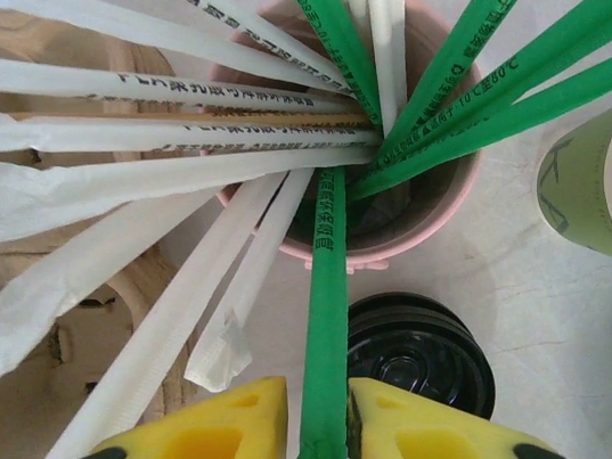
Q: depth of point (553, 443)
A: Approx. 0.257m.
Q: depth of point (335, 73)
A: Approx. 0.174m.
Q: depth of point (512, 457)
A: Approx. 0.060m.
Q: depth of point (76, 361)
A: Approx. 0.239m.
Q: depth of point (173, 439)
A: Approx. 0.069m.
